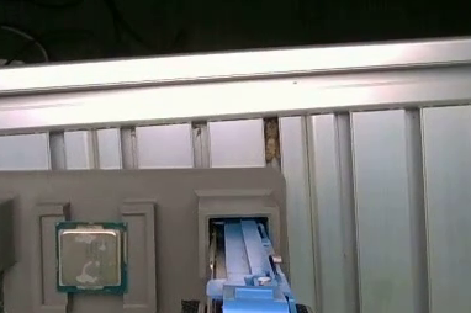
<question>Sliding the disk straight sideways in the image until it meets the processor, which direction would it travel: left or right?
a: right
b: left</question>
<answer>b</answer>
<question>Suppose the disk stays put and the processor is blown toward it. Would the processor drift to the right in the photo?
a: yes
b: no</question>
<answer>a</answer>
